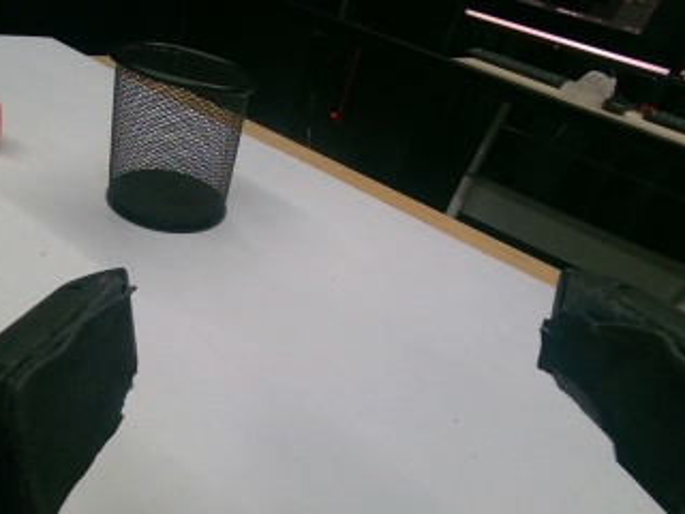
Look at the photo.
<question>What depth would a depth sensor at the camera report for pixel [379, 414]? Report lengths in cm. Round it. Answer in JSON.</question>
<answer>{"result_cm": 23}</answer>
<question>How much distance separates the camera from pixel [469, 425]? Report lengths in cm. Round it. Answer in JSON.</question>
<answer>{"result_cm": 24}</answer>
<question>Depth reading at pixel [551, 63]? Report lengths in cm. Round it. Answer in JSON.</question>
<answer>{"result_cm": 150}</answer>
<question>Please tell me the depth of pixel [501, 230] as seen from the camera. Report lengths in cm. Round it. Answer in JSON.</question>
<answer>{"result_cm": 177}</answer>
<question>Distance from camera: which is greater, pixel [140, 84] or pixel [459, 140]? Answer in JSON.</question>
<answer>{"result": "pixel [459, 140]"}</answer>
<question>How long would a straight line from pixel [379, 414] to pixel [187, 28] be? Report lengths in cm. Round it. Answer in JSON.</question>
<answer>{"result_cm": 150}</answer>
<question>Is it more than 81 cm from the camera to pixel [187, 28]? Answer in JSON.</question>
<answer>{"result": true}</answer>
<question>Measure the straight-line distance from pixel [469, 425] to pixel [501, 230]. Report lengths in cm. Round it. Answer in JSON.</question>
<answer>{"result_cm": 163}</answer>
